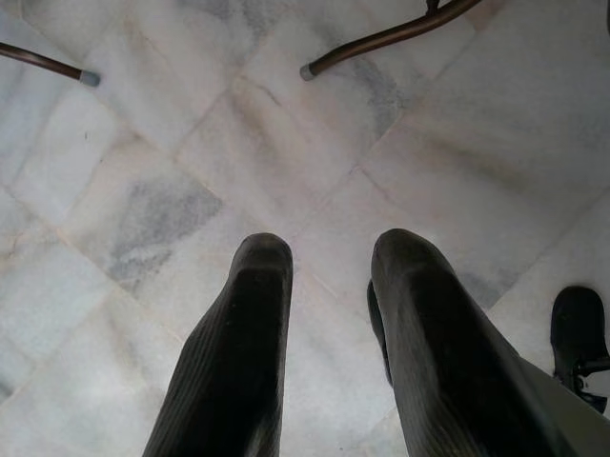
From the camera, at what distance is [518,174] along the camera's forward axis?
0.626 m

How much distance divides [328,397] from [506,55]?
642 millimetres

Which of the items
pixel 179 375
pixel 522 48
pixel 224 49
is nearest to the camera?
pixel 179 375

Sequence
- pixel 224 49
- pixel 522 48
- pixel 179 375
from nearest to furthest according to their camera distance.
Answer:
pixel 179 375 → pixel 522 48 → pixel 224 49

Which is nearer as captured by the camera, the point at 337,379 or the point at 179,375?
the point at 179,375

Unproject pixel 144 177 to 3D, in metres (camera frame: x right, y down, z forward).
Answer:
(-0.305, -0.095, 0.718)

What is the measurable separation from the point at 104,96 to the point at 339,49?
45.9cm

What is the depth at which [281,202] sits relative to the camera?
0.678 metres

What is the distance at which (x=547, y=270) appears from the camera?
2.023 feet

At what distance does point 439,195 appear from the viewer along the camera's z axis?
641mm

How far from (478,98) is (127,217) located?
653 mm

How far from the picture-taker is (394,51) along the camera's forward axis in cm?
65.9

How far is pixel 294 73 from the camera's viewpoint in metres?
0.683

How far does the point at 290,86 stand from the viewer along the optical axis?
68.3 cm

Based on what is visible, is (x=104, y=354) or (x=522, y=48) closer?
(x=522, y=48)

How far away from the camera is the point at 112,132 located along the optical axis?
0.731m

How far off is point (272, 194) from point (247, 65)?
24.0cm

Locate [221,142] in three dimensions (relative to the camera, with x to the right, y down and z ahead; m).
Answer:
(-0.157, -0.155, 0.698)

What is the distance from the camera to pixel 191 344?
0.064m

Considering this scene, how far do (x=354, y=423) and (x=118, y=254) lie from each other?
51.8 centimetres

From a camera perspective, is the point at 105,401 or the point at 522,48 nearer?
the point at 522,48

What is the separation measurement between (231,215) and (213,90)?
0.230m

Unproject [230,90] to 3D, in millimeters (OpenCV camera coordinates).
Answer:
(-142, -248, 699)
